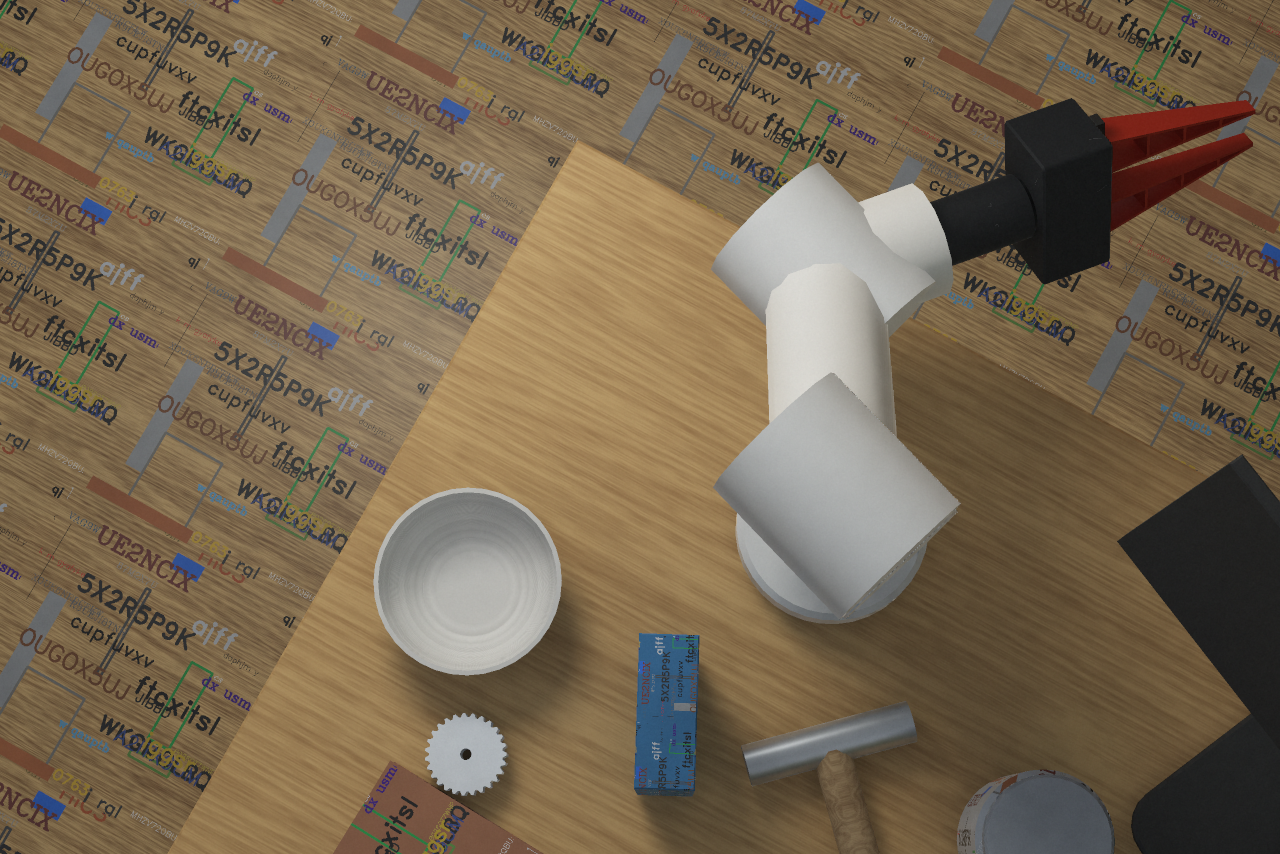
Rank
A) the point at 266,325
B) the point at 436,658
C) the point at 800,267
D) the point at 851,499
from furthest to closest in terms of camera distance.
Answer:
the point at 266,325, the point at 436,658, the point at 800,267, the point at 851,499

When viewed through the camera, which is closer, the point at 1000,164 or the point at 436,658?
the point at 436,658

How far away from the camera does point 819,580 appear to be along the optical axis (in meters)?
1.40

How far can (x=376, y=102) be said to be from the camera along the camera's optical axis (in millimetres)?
2398

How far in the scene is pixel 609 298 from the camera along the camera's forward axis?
1.70 metres

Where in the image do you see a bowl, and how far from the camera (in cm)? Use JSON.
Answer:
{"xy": [467, 581], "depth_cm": 166.6}

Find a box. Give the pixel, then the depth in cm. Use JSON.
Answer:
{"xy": [666, 714], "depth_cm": 148.6}

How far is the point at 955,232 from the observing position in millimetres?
1558

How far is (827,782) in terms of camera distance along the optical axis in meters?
1.62

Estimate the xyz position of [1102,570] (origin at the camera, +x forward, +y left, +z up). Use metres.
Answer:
(1.667, -0.302, -0.094)

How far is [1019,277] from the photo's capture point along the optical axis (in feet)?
7.75

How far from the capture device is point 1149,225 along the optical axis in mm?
2370

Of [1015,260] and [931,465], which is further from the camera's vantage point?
[1015,260]

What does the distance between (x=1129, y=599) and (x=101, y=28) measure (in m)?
1.22

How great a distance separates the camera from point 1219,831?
5.343 ft

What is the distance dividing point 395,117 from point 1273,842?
1140mm

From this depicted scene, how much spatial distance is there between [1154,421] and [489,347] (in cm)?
86.3

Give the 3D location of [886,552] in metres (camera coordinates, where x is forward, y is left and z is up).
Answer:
(1.379, -0.133, -0.068)

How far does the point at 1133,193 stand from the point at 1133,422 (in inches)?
30.12
